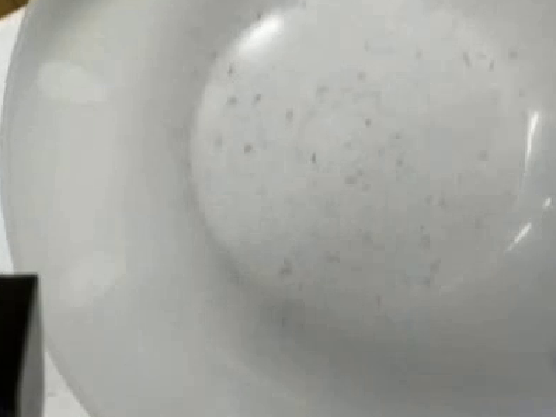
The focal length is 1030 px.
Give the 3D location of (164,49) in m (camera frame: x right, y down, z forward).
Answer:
(-0.032, -0.044, 0.286)

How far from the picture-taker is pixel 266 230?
12.69 inches

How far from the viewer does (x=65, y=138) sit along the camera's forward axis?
0.257m

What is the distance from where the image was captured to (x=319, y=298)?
1.067ft

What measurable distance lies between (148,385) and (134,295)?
25 mm

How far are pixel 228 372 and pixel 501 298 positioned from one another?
0.088 metres

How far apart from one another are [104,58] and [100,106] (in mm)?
13

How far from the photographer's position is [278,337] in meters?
0.319

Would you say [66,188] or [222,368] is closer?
[66,188]

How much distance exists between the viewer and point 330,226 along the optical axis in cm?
32.5

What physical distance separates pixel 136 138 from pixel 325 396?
3.74 inches

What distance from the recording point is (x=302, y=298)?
324mm

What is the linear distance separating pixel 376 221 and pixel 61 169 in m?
0.110

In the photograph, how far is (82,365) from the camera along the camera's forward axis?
26.8 cm

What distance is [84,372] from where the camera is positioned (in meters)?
0.268

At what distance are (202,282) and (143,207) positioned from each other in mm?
32

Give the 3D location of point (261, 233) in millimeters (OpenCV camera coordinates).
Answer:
(-6, 8, 322)

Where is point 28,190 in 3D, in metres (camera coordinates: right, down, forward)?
(-0.061, -0.005, 0.248)

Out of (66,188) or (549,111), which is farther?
(549,111)

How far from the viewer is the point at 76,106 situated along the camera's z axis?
0.849 feet
